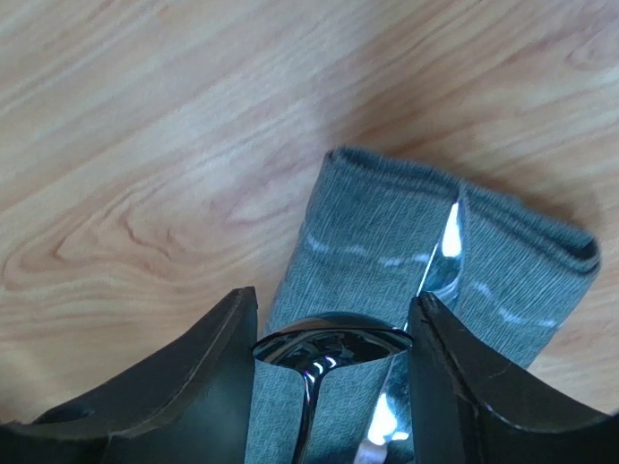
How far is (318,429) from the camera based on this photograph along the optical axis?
0.236m

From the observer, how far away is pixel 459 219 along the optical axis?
0.172m

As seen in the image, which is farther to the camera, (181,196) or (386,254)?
(181,196)

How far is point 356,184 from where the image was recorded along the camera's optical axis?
0.167 metres

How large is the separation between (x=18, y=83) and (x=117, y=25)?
4.9cm

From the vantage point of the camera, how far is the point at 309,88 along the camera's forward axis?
18.4 centimetres

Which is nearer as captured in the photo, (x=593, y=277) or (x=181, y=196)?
(x=593, y=277)

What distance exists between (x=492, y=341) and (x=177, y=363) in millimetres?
129

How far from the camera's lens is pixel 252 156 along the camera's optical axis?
0.201 metres

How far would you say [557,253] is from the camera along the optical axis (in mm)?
175

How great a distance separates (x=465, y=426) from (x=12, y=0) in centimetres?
19.5

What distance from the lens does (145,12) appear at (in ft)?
0.603

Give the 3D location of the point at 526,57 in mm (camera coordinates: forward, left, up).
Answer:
(164, -62, 50)

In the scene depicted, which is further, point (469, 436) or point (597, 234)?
point (597, 234)

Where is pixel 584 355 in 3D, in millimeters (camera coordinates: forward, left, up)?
(211, -103, -46)

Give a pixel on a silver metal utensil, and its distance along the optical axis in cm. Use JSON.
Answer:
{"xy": [451, 238], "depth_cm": 17.5}

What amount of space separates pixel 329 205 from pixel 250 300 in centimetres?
4.2

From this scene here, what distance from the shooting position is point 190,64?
0.190m

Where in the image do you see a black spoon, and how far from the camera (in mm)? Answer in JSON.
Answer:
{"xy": [328, 347], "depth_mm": 141}
